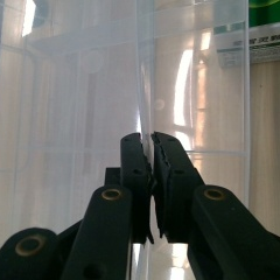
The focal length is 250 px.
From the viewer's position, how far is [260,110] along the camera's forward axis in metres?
0.27

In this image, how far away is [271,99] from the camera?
0.26m

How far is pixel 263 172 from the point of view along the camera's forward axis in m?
0.26

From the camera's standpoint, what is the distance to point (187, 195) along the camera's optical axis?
0.255 ft

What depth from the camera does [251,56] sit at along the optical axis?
0.830 ft

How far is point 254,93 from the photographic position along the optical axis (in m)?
0.27

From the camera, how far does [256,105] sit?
26.7 centimetres

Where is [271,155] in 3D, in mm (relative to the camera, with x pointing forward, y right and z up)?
(261, 130, -16)

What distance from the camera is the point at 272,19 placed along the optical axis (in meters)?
0.20

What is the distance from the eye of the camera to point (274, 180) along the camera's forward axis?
0.26 metres
